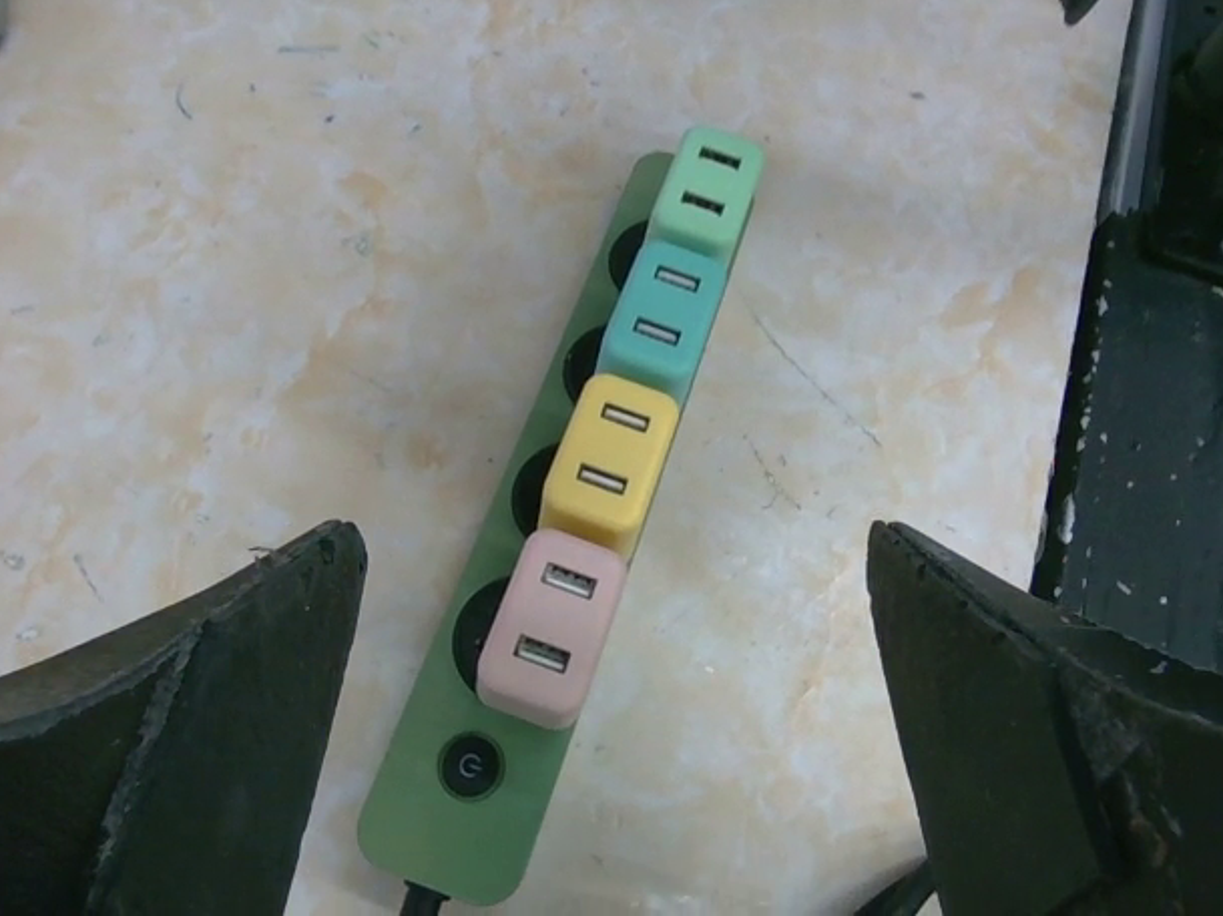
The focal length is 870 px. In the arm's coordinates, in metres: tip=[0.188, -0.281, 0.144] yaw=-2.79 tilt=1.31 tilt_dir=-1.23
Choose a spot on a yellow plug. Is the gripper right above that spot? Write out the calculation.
Yellow plug: pixel (613, 452)
Going straight down, the gripper lands at: (605, 622)
Gap right in the picture ≈ 0.002 m
Gap up in the picture ≈ 0.042 m
Picture right, in the arm's axes = (cos(yaw), sin(yaw)) = (cos(-2.79), sin(-2.79)) = (-0.939, -0.344)
Picture up, in the arm's axes = (-sin(yaw), cos(yaw)) = (0.344, -0.939)
Move = gap right · picture right + gap up · picture up = 0.002 · (-0.939, -0.344) + 0.042 · (0.344, -0.939) = (0.013, -0.040) m
New position = tip + move = (0.188, -0.281) + (0.013, -0.040) = (0.201, -0.321) m
Distance to move = √(0.013² + (-0.040)²) = 0.042 m
Lined up (within 0.02 m)? 0.042 ≥ 0.02, so no
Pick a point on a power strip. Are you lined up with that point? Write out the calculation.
Power strip: pixel (458, 796)
Going straight down, the gripper lands at: (605, 622)
Gap right in the picture ≈ -0.038 m
Gap up in the picture ≈ -0.035 m
Picture right, in the arm's axes = (cos(yaw), sin(yaw)) = (cos(-2.79), sin(-2.79)) = (-0.939, -0.344)
Picture up, in the arm's axes = (-sin(yaw), cos(yaw)) = (0.344, -0.939)
Move = gap right · picture right + gap up · picture up = -0.038 · (-0.939, -0.344) + (-0.035) · (0.344, -0.939) = (0.024, 0.046) m
New position = tip + move = (0.188, -0.281) + (0.024, 0.046) = (0.212, -0.235) m
Distance to move = √(0.024² + 0.046²) = 0.052 m
Lined up (within 0.02 m)? 0.052 ≥ 0.02, so no
